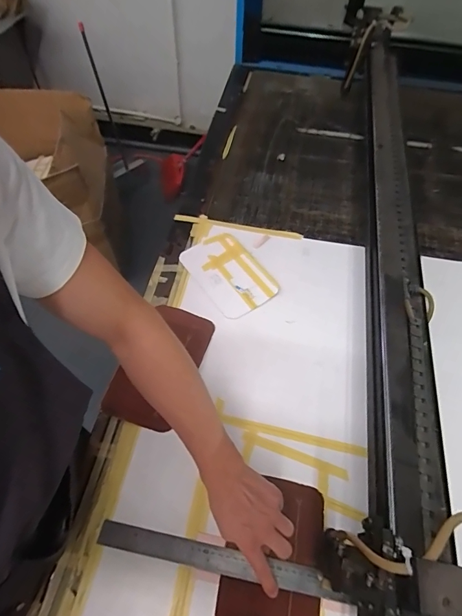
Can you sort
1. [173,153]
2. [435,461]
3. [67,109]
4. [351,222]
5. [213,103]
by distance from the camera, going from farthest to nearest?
[173,153]
[213,103]
[67,109]
[351,222]
[435,461]

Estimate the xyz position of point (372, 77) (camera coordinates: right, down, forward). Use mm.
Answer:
(338, -549, 910)

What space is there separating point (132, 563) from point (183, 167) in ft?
5.540

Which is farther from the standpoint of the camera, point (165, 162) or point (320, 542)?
point (165, 162)

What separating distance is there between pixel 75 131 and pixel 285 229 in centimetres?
93.6

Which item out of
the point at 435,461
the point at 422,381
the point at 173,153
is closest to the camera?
the point at 435,461

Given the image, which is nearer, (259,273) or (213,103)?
(259,273)

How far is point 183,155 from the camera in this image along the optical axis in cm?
187.9

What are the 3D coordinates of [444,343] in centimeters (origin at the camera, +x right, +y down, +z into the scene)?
(42.1, 6.9, 75.0)

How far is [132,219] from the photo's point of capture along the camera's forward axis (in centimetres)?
170.3

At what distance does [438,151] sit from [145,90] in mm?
1405

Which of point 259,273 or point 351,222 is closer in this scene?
point 259,273

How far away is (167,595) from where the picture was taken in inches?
19.08

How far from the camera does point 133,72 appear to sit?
5.864ft

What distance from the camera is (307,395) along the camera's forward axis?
65.0 centimetres

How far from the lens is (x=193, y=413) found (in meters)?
0.460

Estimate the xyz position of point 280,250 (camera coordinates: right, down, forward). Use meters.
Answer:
(0.103, -0.119, 0.792)

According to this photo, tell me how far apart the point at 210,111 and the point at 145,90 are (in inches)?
14.45

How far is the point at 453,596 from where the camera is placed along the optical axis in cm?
31.9

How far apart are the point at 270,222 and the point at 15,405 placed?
653mm

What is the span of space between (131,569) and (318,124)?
3.510 ft

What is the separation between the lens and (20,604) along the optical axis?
1.404ft

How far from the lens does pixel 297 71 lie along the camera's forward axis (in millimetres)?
1151
